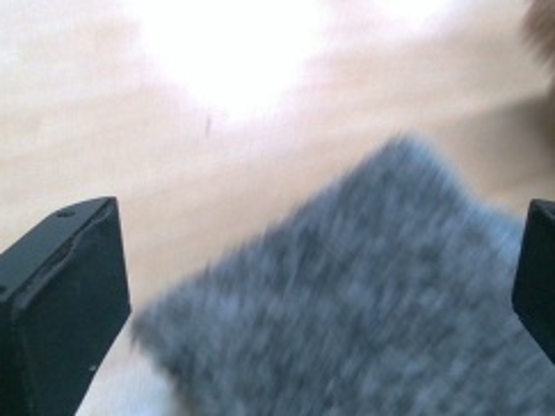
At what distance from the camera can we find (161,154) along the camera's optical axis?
223mm

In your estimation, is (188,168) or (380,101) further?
(380,101)

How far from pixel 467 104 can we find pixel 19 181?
0.21m

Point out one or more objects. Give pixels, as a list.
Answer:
- grey cloth (377, 337)

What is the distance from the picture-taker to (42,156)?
221 mm

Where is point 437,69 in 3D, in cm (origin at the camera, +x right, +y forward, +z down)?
(8.5, 26.4, -7.3)

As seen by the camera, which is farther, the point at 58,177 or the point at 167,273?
the point at 58,177

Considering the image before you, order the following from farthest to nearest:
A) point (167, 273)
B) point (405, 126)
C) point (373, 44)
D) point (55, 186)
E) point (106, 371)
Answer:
point (373, 44)
point (405, 126)
point (55, 186)
point (167, 273)
point (106, 371)

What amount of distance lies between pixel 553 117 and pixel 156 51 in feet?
0.68

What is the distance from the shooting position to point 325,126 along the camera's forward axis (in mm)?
235

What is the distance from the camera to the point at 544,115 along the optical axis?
0.798 ft

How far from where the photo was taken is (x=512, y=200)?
0.21 metres

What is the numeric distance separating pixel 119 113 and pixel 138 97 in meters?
0.01

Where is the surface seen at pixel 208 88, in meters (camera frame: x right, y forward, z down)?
(-0.034, 0.251, -0.059)

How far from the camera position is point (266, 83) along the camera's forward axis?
0.833ft

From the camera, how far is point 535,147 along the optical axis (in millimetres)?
229

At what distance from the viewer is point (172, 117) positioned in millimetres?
237

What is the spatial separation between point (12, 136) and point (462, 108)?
0.698 feet
